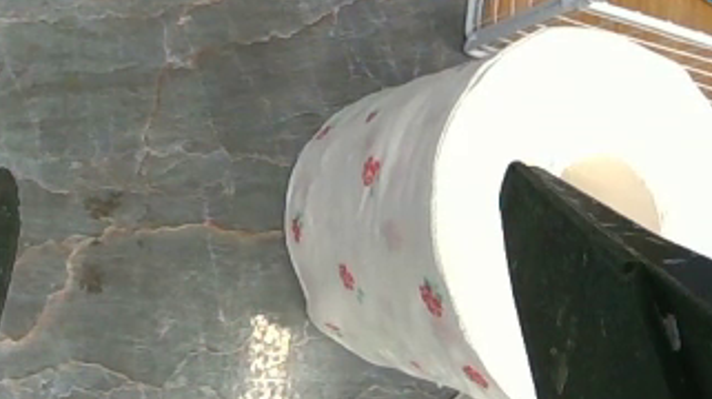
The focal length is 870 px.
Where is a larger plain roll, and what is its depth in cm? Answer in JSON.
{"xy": [395, 187], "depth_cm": 24.3}
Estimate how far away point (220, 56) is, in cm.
33.4
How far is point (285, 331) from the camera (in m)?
0.32
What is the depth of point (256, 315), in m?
0.32
